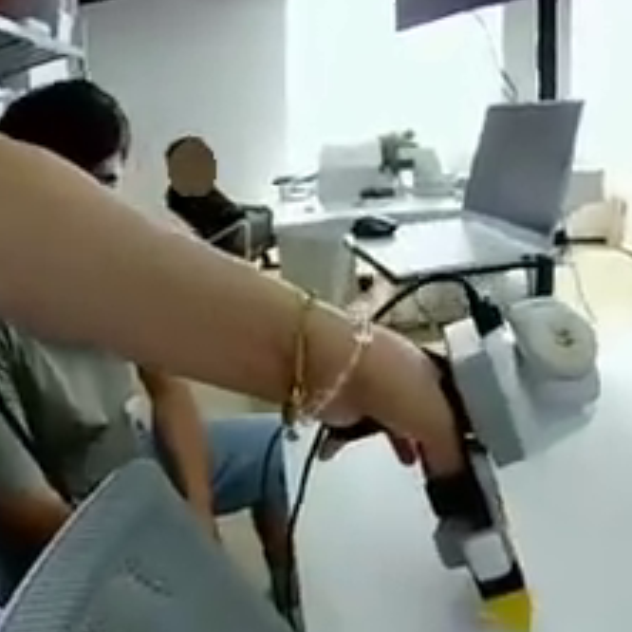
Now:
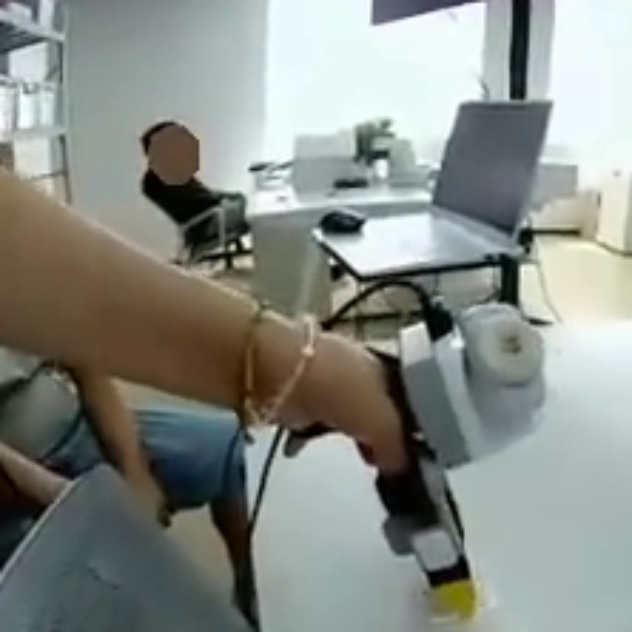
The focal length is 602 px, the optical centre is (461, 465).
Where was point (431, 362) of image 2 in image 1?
[482, 357]
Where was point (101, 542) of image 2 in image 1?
[140, 540]
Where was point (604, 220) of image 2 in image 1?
[630, 227]
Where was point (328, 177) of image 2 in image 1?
[354, 188]
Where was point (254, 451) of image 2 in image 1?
[295, 450]
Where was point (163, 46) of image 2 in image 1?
[183, 62]
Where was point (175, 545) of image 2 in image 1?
[220, 549]
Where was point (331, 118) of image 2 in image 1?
[354, 129]
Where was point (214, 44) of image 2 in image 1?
[235, 59]
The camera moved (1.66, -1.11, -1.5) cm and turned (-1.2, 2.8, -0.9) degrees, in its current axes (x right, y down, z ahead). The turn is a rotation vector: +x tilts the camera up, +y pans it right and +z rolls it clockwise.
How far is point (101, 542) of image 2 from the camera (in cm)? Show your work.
Match in image 1: (140, 540)
Lens distortion: too large to triangulate
Estimated depth ~ 28.7 cm
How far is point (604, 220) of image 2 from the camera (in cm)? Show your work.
Match in image 1: (630, 227)
Lens distortion: too large to triangulate
Estimated depth ~ 474.7 cm
